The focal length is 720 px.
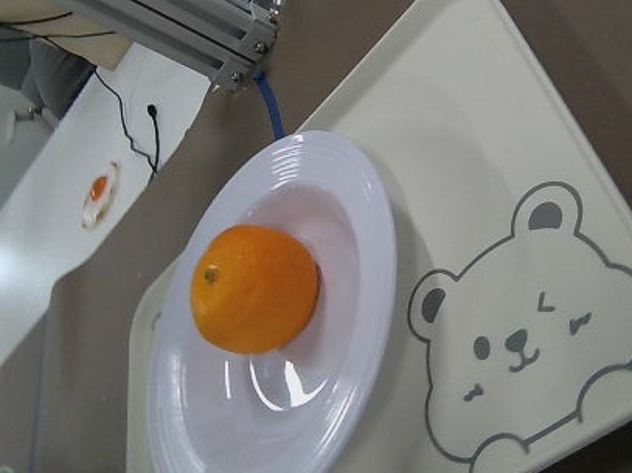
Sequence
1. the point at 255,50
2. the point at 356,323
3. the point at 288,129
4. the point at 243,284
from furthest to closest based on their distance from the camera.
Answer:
the point at 255,50
the point at 288,129
the point at 243,284
the point at 356,323

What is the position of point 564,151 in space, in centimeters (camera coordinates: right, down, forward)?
(11.0, -3.8, 31.0)

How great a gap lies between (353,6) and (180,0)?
0.445 ft

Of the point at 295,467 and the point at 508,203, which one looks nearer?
the point at 508,203

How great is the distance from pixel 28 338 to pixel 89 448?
25.4cm

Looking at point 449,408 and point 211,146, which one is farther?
point 211,146

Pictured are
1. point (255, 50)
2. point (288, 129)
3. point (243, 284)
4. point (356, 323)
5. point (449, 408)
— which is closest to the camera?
point (449, 408)

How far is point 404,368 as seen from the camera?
350mm

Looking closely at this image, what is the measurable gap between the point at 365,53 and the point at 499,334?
0.227 m

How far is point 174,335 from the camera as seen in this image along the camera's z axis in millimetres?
537

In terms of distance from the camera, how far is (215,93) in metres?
0.616

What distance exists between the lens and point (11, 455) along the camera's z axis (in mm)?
740

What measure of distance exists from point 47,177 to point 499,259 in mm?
1216

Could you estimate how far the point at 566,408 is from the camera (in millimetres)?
274

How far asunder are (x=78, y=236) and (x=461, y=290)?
90.8cm

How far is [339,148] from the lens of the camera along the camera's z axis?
0.393 metres

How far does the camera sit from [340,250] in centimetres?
41.7

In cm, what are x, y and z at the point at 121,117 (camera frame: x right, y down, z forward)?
(-30.5, -18.9, 114.4)

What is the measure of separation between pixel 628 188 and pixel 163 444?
34.6cm

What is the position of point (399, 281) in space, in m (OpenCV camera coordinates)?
(0.044, 0.023, 0.371)

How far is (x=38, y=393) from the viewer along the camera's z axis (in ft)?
2.421

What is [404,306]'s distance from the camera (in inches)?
14.31

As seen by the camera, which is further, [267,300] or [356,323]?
[267,300]
